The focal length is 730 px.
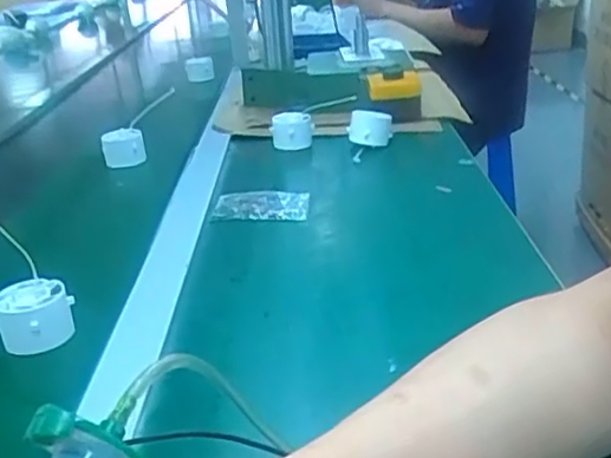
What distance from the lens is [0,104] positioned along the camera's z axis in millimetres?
2063

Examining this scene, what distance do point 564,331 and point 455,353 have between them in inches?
2.20

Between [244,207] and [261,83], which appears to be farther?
[261,83]

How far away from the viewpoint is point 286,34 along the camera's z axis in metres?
1.142

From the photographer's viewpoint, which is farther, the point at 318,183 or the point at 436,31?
the point at 436,31

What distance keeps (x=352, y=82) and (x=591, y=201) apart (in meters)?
1.351

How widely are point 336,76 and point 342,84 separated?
17mm

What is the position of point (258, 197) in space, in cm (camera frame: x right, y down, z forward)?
(-4.9, -3.3, 75.7)

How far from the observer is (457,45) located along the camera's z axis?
68.99 inches

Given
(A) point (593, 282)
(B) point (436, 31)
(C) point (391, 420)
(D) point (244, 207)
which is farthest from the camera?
(B) point (436, 31)

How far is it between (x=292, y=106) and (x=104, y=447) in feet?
2.611

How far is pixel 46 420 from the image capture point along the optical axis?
24.7 cm

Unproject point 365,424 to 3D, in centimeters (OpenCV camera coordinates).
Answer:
(2.8, 8.9, 33.1)

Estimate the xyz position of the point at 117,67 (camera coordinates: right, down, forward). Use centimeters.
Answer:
(-49.9, -42.9, 194.4)

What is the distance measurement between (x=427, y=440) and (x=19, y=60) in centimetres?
193.6

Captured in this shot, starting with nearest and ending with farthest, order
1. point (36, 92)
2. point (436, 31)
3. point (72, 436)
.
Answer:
point (72, 436)
point (436, 31)
point (36, 92)

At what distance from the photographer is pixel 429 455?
325 mm

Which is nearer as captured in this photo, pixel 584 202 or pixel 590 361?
pixel 590 361

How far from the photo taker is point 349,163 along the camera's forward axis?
84.0cm

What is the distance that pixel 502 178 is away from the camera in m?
2.168

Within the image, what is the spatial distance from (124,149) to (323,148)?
0.798ft

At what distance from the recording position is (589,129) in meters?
2.043

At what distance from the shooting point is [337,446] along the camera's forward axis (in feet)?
1.056
